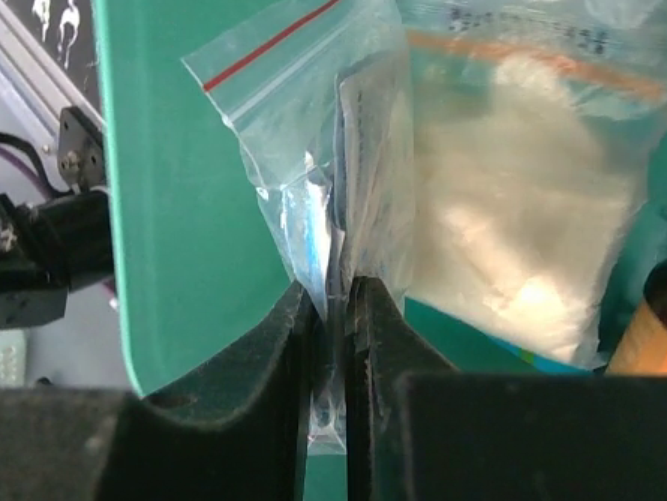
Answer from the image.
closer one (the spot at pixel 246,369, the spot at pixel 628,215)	the spot at pixel 246,369
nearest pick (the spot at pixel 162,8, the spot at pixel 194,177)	the spot at pixel 162,8
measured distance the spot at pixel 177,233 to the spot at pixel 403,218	7 cm
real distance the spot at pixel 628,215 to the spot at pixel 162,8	13 cm
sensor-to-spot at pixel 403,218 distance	16 cm
